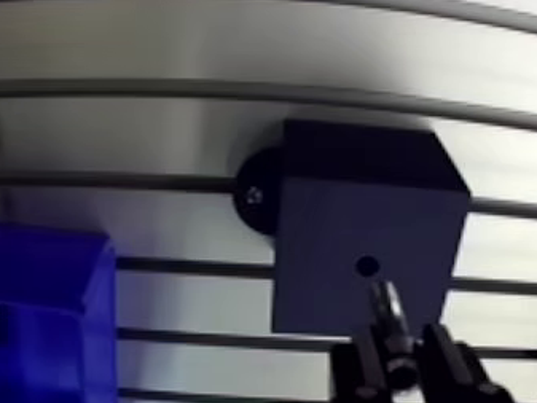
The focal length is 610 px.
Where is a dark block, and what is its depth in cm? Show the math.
Position in the image: (375, 195)
Edges: (279, 225), (458, 239)
Span in pixels = √((458 - 279)² + (239 - 225)²) = 180 px
Physical span ≈ 7.2 cm
Depth = focal length × physical span / span in pixels = 610 × 7.2 / 180 = 24.4 cm
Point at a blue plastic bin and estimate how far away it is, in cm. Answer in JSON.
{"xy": [18, 397], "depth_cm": 38.5}
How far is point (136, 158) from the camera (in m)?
0.293
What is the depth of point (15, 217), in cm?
31.1
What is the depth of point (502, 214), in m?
0.315
